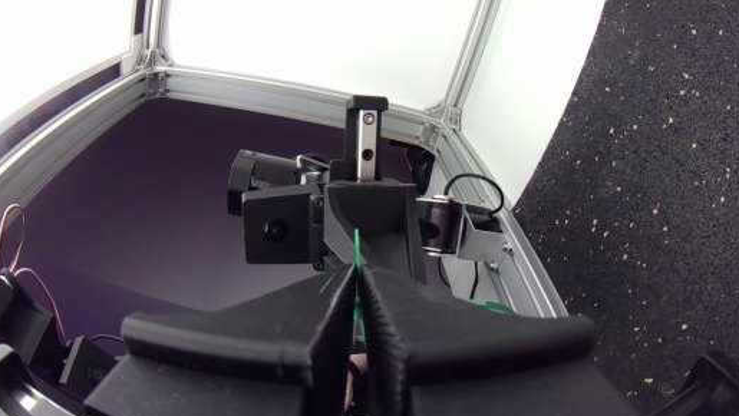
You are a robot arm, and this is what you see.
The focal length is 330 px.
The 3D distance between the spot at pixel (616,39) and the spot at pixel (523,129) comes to 23 cm.
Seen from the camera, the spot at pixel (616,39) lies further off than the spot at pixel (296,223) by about 7 cm.
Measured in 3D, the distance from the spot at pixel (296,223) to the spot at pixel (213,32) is 67 cm.
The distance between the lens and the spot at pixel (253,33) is 64 cm.
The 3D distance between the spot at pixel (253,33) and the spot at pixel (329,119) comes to 28 cm.
